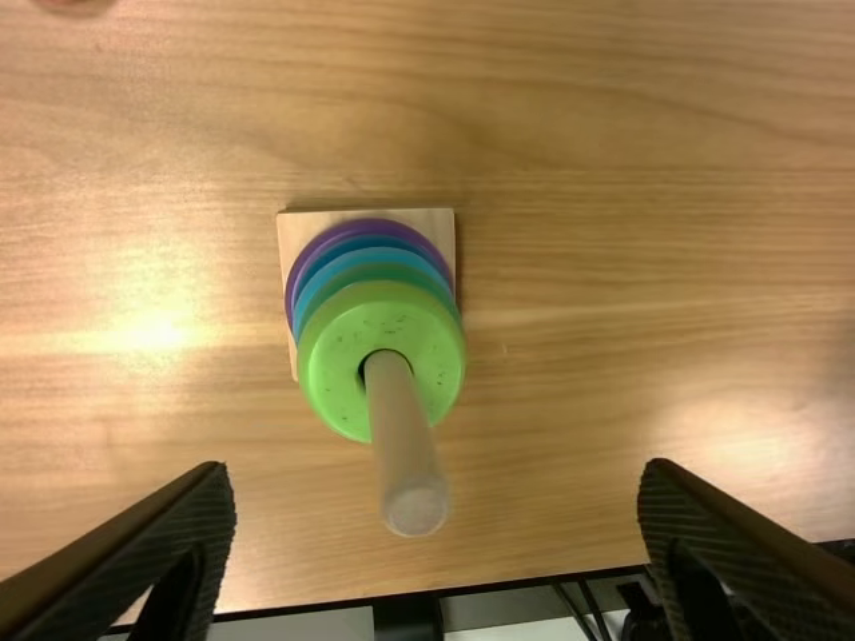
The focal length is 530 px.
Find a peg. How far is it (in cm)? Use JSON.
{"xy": [404, 442], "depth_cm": 11.4}
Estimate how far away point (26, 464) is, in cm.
27.2
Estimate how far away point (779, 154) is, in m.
0.29
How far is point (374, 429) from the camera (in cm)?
12.6
